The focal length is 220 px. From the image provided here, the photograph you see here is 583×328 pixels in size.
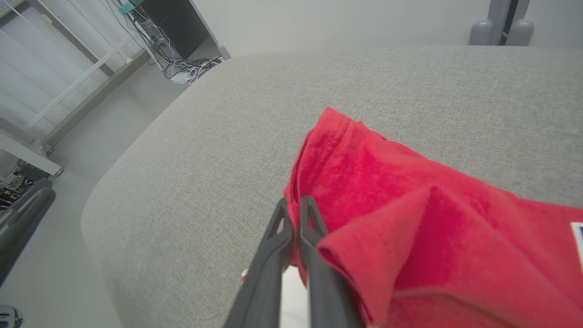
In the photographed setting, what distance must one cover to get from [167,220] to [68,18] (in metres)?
2.52

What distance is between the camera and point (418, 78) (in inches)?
9.76

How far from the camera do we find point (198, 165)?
0.992 feet

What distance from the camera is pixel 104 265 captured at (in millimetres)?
291

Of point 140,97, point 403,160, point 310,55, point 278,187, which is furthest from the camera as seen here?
point 140,97

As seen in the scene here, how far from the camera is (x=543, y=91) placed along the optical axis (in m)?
0.18

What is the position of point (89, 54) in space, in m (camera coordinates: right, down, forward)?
(-1.725, -1.078, 1.851)

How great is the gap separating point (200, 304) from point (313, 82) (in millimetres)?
296

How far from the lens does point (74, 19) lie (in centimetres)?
169.6

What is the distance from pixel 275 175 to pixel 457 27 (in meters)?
0.59

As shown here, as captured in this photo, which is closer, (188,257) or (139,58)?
(188,257)

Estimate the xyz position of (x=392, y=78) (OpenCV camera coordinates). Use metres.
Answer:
(0.119, -0.121, 0.263)

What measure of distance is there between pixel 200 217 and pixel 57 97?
99.00 inches

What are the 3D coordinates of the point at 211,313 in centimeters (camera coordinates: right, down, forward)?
(-6.8, 11.2, 19.0)

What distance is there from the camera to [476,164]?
0.545 feet

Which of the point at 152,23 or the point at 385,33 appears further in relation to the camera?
the point at 152,23

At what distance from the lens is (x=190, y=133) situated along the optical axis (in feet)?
1.20

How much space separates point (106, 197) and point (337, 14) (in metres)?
0.72

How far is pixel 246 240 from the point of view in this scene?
0.21 m

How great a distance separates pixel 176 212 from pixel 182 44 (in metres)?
1.83

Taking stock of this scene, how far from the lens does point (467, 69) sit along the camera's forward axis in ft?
0.77

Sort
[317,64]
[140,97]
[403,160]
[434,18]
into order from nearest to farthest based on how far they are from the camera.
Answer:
[403,160] → [317,64] → [434,18] → [140,97]

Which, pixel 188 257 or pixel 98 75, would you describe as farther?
pixel 98 75
